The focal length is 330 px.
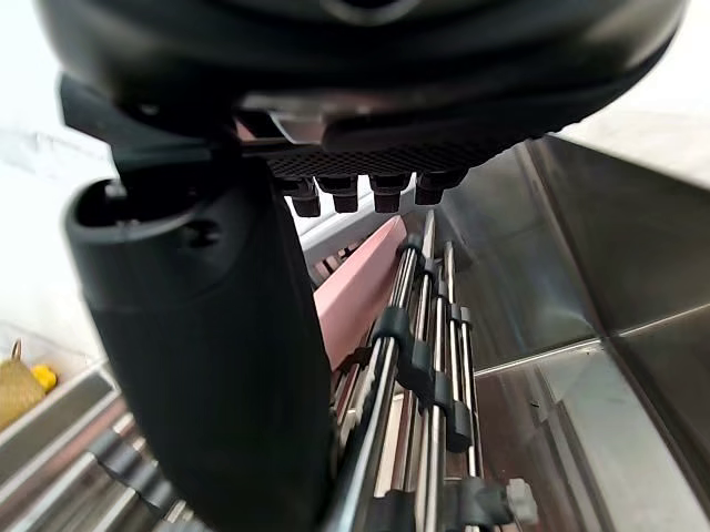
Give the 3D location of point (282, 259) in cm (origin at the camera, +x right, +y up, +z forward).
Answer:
(-1.4, 0.2, 6.1)

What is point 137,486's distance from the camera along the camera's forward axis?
0.189 meters

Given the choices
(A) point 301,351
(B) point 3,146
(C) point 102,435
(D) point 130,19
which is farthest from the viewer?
(B) point 3,146

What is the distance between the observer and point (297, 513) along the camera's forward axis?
0.224 ft

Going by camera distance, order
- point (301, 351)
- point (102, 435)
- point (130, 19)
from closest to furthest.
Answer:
point (130, 19)
point (301, 351)
point (102, 435)

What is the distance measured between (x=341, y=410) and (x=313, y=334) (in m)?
0.031

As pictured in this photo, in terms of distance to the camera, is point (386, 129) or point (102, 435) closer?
point (386, 129)

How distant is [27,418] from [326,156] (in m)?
0.688

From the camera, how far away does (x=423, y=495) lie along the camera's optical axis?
0.081 m

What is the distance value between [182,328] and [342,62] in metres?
0.046

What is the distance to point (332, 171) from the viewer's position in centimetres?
8.5

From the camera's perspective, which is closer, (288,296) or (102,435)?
(288,296)

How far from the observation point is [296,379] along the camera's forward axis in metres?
0.064

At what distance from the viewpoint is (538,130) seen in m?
0.061

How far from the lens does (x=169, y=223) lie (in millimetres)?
49

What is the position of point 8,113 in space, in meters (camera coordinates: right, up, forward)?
(-0.547, 0.243, 0.503)

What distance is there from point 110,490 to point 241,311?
0.775ft

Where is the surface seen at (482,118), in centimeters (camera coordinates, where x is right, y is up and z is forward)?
(2.1, 2.6, 5.8)

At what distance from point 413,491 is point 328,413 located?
1.34 inches

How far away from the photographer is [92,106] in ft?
0.170

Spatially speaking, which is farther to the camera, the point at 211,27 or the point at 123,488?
the point at 123,488

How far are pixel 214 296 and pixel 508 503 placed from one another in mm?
88

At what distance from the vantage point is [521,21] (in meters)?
0.044
